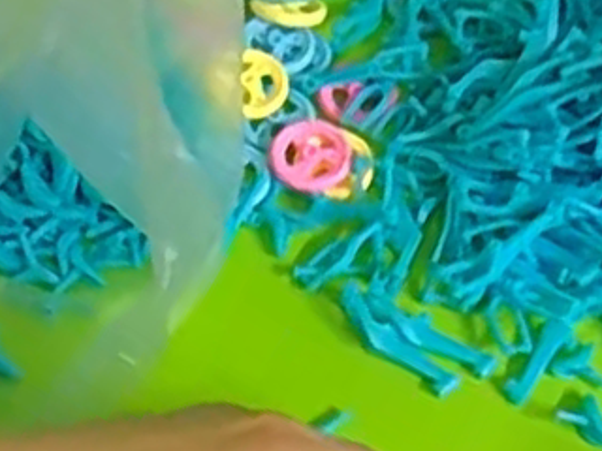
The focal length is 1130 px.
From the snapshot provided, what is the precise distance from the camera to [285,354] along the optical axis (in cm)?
38.3

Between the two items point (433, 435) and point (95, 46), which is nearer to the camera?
point (95, 46)

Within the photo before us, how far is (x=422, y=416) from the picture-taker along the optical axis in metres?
0.375

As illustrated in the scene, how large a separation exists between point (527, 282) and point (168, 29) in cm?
15.4

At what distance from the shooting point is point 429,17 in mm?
448

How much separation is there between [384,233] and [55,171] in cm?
11.8

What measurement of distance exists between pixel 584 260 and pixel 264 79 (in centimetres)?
13.5

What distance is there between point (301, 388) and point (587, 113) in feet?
0.460

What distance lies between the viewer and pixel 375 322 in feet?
1.256

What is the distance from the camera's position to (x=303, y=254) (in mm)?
402

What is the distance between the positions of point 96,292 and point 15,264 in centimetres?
3.0

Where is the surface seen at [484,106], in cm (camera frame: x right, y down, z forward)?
(6.7, -4.3, 41.4)

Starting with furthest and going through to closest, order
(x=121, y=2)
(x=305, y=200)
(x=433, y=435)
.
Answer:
(x=305, y=200), (x=433, y=435), (x=121, y=2)

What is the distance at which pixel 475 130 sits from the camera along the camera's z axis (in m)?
0.411

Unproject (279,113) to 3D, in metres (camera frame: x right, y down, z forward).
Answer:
(-0.008, -0.042, 0.426)

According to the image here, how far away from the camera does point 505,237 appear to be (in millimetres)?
396

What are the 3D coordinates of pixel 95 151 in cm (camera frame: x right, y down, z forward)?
(-5.7, -2.0, 31.2)

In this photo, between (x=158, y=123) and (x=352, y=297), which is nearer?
(x=158, y=123)

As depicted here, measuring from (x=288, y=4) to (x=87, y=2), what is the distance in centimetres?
16.7

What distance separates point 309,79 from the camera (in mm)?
435

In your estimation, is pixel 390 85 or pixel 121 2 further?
pixel 390 85

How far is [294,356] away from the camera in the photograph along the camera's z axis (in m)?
0.383

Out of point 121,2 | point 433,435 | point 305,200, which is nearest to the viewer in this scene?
point 121,2
